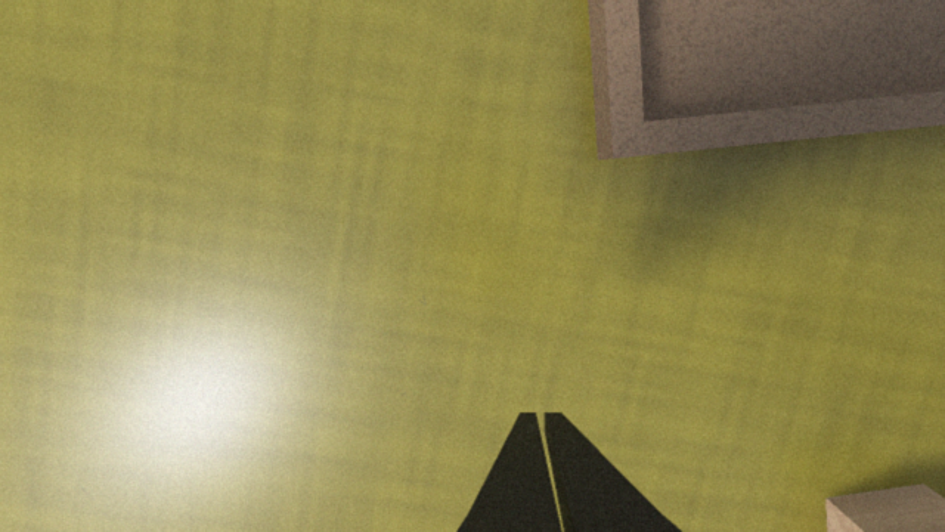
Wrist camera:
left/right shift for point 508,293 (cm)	left: 0.4
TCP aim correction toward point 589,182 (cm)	right: 1.8, then up: 4.3
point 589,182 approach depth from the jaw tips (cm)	5.3
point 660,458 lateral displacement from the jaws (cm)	right: 4.2
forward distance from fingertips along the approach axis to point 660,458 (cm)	5.1
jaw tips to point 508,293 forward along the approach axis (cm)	5.1
